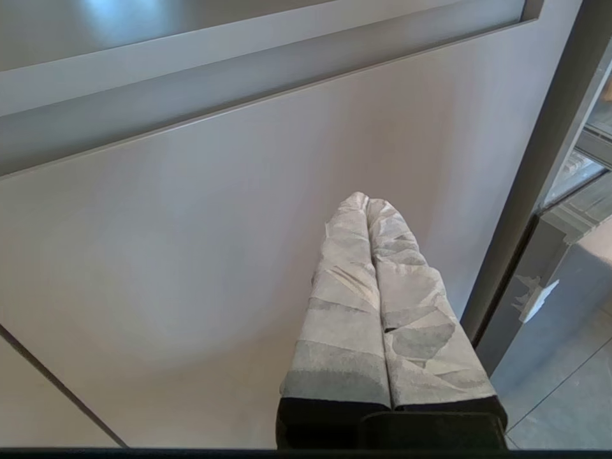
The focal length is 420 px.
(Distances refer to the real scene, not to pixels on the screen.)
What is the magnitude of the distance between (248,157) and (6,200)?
13.2 cm

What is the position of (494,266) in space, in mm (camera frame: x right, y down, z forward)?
(322, 63, 687)

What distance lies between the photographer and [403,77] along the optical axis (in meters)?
0.314

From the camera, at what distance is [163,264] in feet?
0.943

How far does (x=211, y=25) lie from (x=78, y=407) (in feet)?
0.954

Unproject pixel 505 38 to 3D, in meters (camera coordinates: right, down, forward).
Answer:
(0.175, -0.167, 0.353)

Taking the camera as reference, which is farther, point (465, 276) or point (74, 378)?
point (465, 276)

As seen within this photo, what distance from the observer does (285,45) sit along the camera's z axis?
0.247 m

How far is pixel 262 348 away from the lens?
1.383 ft

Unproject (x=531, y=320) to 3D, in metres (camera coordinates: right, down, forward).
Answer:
(0.403, 0.164, 0.713)

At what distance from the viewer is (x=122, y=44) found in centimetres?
19.0

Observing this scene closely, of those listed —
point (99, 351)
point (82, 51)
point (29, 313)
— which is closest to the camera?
point (82, 51)

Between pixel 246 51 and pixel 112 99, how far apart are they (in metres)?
0.072

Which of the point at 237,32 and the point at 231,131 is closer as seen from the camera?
the point at 237,32

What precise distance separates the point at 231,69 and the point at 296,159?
0.083 metres

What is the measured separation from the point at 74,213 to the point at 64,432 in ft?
0.674

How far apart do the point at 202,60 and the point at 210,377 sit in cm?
29.7

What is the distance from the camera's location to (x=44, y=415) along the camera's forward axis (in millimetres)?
307

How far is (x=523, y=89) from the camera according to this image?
416mm

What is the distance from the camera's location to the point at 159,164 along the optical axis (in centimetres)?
24.3

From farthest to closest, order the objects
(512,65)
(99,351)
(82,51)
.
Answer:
(512,65) → (99,351) → (82,51)

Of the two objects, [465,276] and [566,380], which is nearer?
[465,276]

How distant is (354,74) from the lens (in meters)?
0.288
